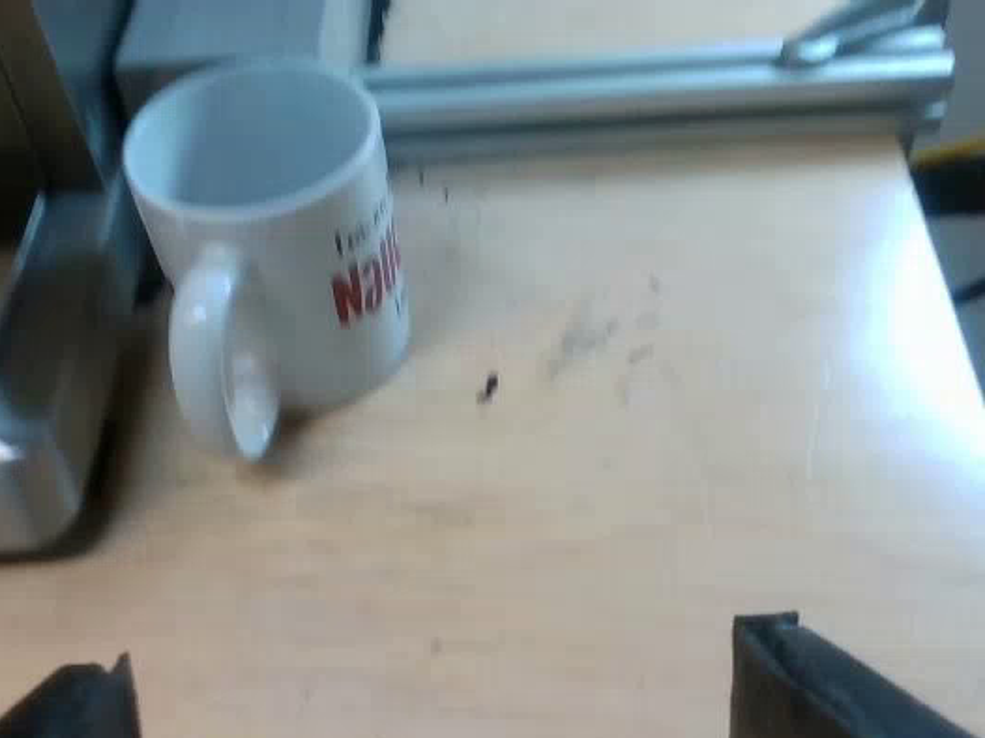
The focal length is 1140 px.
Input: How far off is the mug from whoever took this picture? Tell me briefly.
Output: I'd say 34.3 cm.
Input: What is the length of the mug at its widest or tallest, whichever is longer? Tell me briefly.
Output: I'd put the mug at 11.6 cm.
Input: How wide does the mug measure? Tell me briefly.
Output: Close to 7.4 cm.
